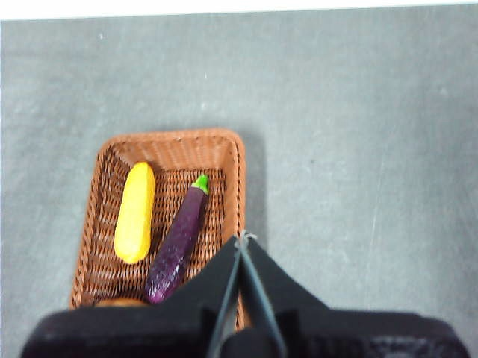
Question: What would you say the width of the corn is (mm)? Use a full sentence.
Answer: To grasp the corn, the gripper must open about 40 mm.

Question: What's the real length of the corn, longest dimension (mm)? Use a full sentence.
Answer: The longest side of the corn is approximately 131 mm.

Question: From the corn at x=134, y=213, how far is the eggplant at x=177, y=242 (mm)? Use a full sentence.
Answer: The distance of the corn from the eggplant is about 65 mm.

